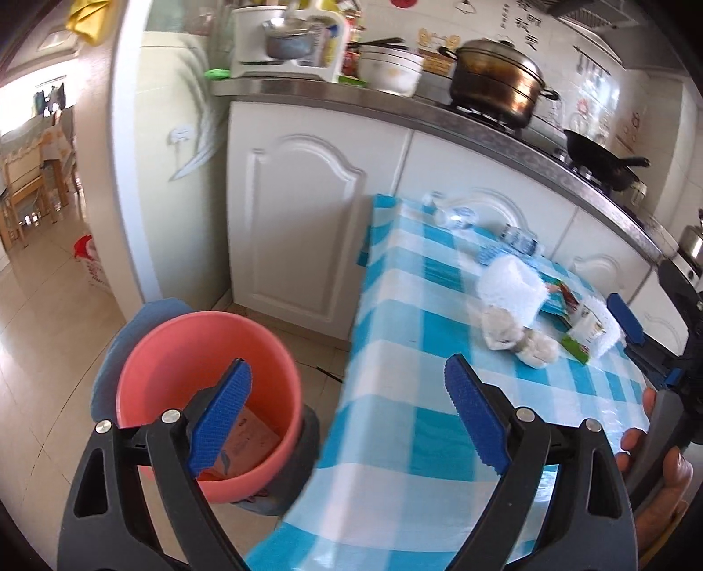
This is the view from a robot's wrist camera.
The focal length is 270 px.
The z-distance from the camera to the surface at 150,251 is five hundred three millimetres.
The estimated depth of the surface at 168,88 from the camera is three hundred fifty millimetres.
A string stretched from the surface at 375,185 to the surface at 130,294 would measure six hundred forty-six millimetres.
The range from the camera to the surface at 398,160 is four hundred eighty-four millimetres.
In the comparison between the surface at 130,294 and the surface at 512,257, the closer to the camera is the surface at 512,257.
The z-distance from the camera to the surface at 375,185 is five hundred twenty-eight millimetres.
